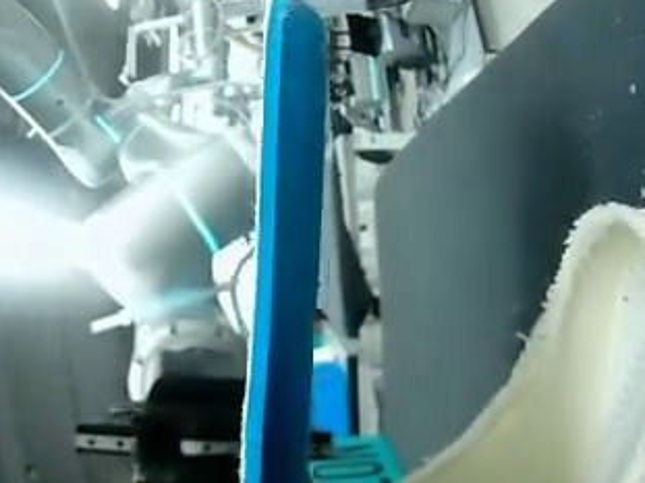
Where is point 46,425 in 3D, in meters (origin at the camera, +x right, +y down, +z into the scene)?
(-2.372, 1.467, 2.971)

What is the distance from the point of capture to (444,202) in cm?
38.9

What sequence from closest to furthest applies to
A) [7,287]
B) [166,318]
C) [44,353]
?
[166,318] → [7,287] → [44,353]

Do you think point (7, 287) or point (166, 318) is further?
point (7, 287)

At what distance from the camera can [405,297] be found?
1.776 feet

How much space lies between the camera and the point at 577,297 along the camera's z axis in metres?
0.128

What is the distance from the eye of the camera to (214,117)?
80.67 inches

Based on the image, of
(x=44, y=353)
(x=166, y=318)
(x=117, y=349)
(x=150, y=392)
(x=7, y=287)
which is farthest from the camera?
(x=117, y=349)

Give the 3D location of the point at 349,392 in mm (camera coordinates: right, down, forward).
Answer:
(94, 495, 1386)

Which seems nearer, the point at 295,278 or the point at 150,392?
the point at 295,278

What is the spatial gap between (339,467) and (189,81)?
1.483 meters

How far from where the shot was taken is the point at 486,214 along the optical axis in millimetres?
302

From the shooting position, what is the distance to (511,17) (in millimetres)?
1414

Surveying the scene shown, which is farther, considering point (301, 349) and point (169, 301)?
point (169, 301)

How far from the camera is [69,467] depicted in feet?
10.430

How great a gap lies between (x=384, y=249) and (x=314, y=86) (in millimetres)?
584

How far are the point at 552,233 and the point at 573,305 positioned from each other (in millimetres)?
100

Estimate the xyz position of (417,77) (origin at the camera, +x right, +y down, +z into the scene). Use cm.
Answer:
(55.8, -97.6, 240.3)

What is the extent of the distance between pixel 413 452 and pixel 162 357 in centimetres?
36.1

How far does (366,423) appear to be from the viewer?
4.452 feet

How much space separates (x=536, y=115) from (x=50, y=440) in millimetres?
4079

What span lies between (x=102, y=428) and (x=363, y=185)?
1223mm

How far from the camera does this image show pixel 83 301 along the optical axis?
3.845 meters
